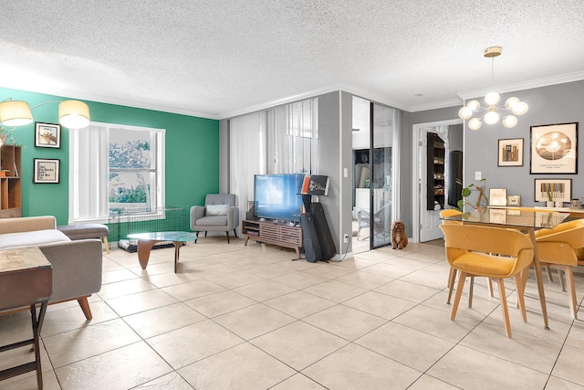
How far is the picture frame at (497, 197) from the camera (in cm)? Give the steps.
Edges: (488, 197), (507, 197)
Real span ≈ 26.3 cm
Span in the image = 507 - 488 = 19 px
Focal length ≈ 340 px
Depth = focal length · real span / span in the image = 340 · 26.3 / 19 = 470.6 cm
